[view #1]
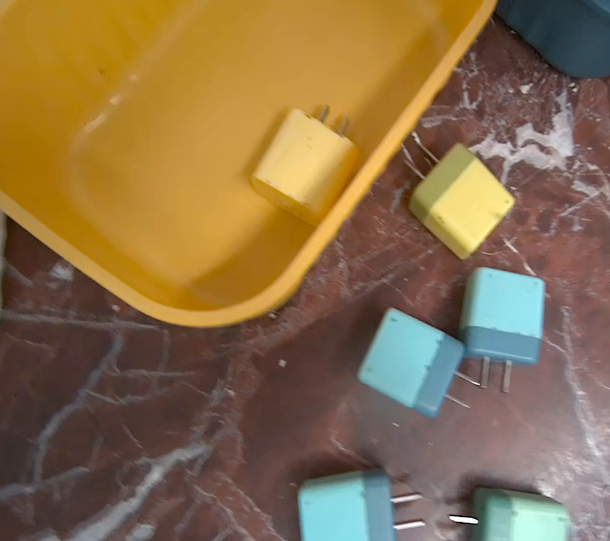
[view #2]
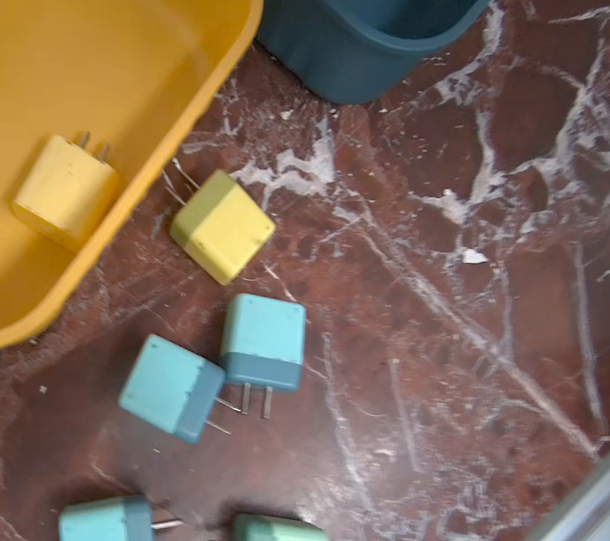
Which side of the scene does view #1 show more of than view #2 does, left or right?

left

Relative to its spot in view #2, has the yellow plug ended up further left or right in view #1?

right

